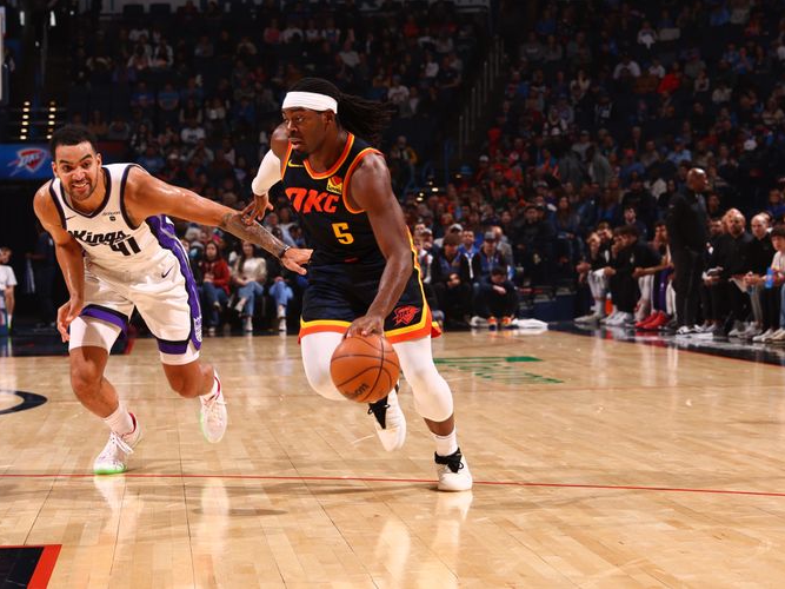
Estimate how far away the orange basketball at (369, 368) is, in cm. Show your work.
Endpoints: (329, 368), (400, 368)
Physical span ≈ 28.6 cm
Apparent span = 400 - 329 = 71 px
Focal length ≈ 1120 px
Distance from the camera = focal length * physical span / apparent span = 1120 * 28.6 / 71 = 451.2 cm
